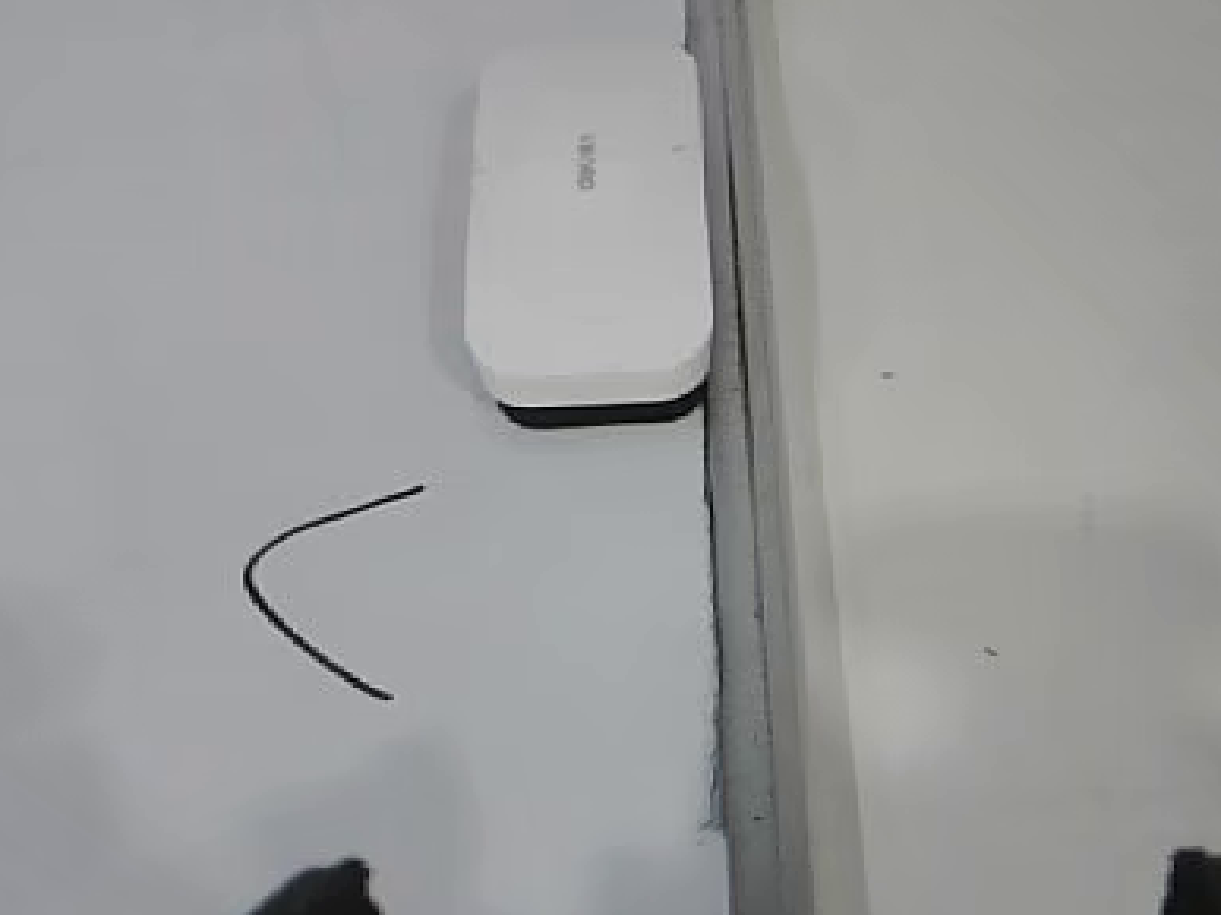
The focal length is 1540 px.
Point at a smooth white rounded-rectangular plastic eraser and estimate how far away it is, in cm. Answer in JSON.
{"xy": [588, 244], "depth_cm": 39.4}
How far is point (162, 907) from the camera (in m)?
0.320
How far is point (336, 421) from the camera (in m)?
0.399
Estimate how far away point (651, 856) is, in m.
0.326
